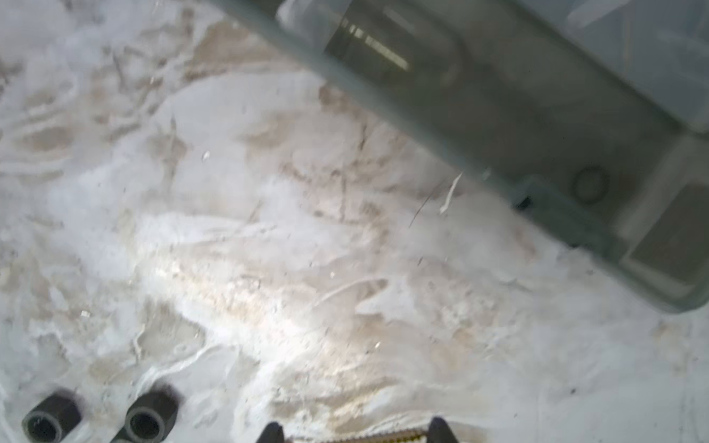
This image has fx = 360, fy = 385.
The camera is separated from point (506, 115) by 6 inches.
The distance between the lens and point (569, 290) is 7 inches.
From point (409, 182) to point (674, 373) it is 6 inches.
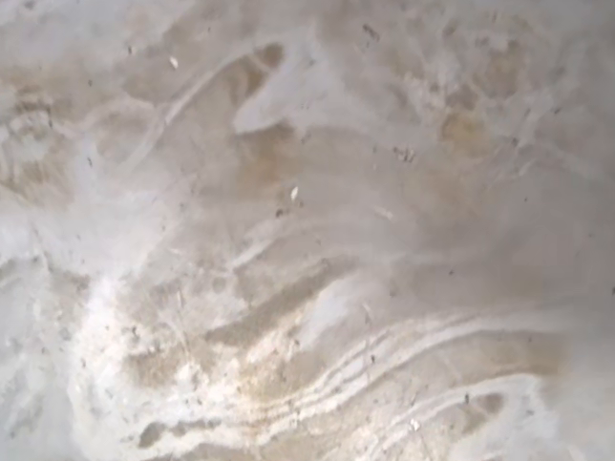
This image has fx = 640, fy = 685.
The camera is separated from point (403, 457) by 6 inches.
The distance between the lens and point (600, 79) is 5 inches.
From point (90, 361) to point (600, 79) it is 6 inches.
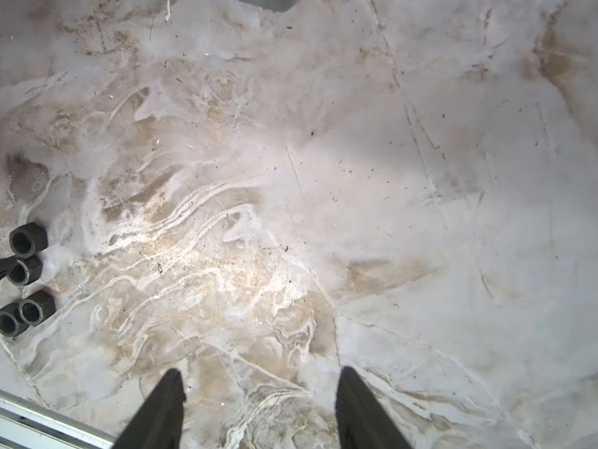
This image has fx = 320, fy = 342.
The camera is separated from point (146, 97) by 7 inches.
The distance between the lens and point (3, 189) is 8 inches.
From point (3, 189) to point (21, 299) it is 3 inches.
